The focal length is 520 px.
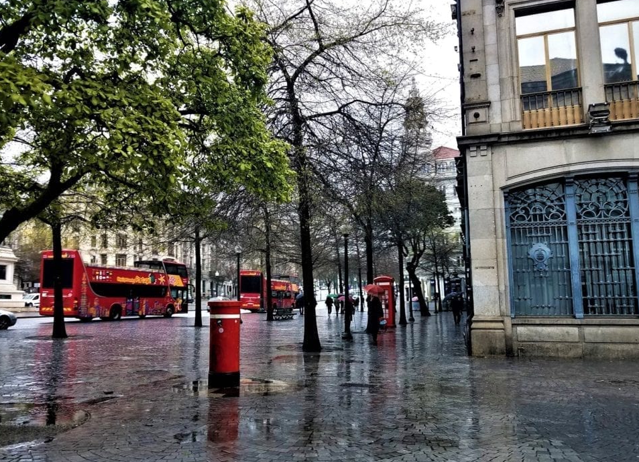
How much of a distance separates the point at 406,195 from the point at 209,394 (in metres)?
11.6

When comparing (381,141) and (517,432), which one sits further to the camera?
(381,141)

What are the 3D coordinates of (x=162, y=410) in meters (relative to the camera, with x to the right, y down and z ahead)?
(-2.17, 2.47, 7.14)

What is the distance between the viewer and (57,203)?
13.0m

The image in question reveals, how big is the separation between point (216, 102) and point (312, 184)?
492 cm

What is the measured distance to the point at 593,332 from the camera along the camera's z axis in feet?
38.8

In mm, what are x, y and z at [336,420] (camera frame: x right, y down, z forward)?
(220, 2387, 6481)

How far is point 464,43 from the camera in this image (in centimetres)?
1326

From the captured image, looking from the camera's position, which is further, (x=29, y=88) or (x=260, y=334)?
(x=260, y=334)

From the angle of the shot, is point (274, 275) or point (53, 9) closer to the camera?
point (53, 9)

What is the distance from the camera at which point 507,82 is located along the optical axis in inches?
509

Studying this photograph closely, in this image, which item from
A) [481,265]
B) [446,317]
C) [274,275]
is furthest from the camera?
[274,275]

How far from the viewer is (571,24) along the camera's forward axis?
1292 centimetres

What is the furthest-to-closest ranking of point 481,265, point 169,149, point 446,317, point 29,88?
point 446,317 > point 481,265 > point 169,149 > point 29,88

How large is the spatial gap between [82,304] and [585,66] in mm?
28104

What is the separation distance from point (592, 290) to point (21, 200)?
12.6 m

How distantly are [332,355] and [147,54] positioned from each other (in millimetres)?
8510

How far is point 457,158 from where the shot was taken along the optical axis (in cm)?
1678

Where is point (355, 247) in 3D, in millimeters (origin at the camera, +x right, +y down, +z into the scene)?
(2692, 1218, 39003)

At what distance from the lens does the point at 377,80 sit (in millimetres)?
13510

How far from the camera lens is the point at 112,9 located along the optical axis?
7.39m

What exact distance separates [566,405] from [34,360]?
1197 cm

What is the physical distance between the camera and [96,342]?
17.8 m
